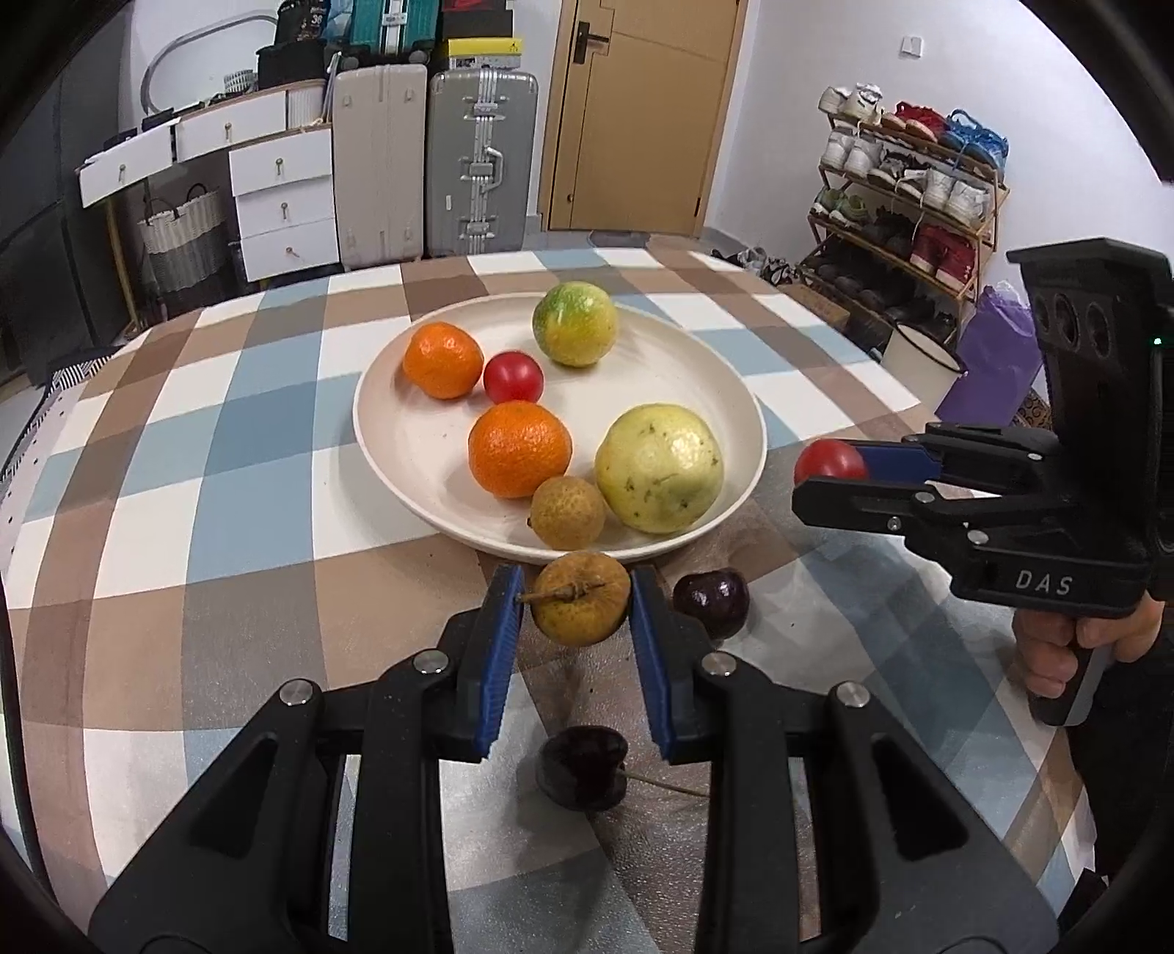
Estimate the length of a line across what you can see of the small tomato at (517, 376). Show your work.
Physical size ≈ 3.5 cm
Opposite edges: (483, 377), (543, 376)
Size in the image = √((543 - 483)² + (377 - 376)²) = 60 px
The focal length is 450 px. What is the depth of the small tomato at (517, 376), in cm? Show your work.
Depth = focal length · physical size / size in the image = 450 · 3.5 / 60 = 26.2 cm
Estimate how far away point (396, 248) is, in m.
1.507
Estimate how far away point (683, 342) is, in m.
0.306
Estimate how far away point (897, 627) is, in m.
0.188
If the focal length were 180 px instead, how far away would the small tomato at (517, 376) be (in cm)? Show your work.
Depth = focal length · physical size / size in the image = 180 · 3.5 / 60 = 10.5 cm
